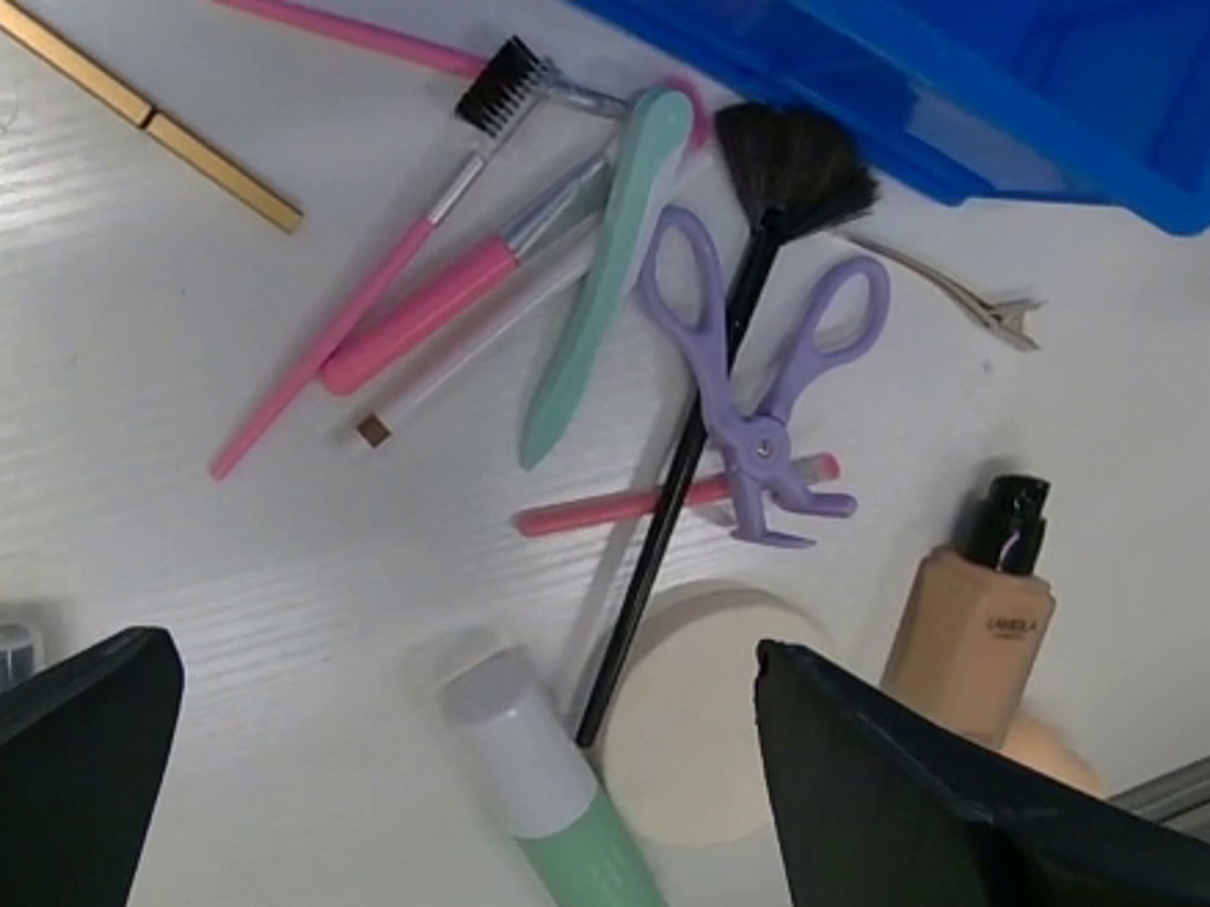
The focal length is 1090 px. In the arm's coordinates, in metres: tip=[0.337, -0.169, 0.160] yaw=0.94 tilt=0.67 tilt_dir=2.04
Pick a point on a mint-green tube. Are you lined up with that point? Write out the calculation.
Mint-green tube: pixel (571, 833)
Where the gripper would land if lowered vertically: (294, 447)
Gap right in the image ≈ 0.070 m
Gap up in the image ≈ -0.115 m
Image right, in the arm's axes = (cos(yaw), sin(yaw)) = (cos(0.94), sin(0.94)) = (0.590, 0.808)
Image up, in the arm's axes = (-sin(yaw), cos(yaw)) = (-0.808, 0.590)
Move = gap right · image right + gap up · image up = 0.070 · (0.590, 0.808) + (-0.115) · (-0.808, 0.590) = (0.134, -0.011) m
Goal = tip + move = (0.337, -0.169) + (0.134, -0.011) = (0.471, -0.180) m
Distance to move = √(0.134² + (-0.011)²) = 0.134 m
Lined up (within 0.02 m)? 0.134 ≥ 0.02, so no
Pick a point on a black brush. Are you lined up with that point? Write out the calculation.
Black brush: pixel (726, 340)
Where the gripper would land if lowered vertically: (294, 447)
Gap right in the image ≈ 0.119 m
Gap up in the image ≈ 0.025 m
Image right, in the arm's axes = (cos(yaw), sin(yaw)) = (cos(0.94), sin(0.94)) = (0.590, 0.808)
Image up, in the arm's axes = (-sin(yaw), cos(yaw)) = (-0.808, 0.590)
Move = gap right · image right + gap up · image up = 0.119 · (0.590, 0.808) + 0.025 · (-0.808, 0.590) = (0.050, 0.111) m
Goal = tip + move = (0.337, -0.169) + (0.050, 0.111) = (0.387, -0.058) m
Distance to move = √(0.050² + 0.111²) = 0.122 m
Lined up (within 0.02 m)? 0.122 ≥ 0.02, so no
